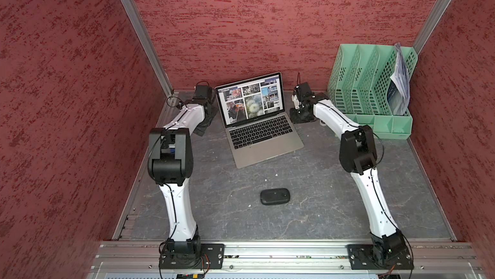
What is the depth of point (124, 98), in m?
0.886
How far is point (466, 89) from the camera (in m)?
0.799
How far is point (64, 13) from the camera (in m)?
0.626
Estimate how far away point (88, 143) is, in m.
0.713
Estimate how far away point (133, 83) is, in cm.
95.3
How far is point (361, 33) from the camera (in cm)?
101.1
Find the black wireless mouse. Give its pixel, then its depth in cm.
(272, 196), 86.8 cm
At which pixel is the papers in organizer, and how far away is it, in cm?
(398, 92), 96.2 cm
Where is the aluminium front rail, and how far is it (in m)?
(265, 257), 0.774 m
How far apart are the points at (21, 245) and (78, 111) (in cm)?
34.0
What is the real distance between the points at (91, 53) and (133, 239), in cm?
62.7
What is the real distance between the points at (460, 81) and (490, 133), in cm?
20.6
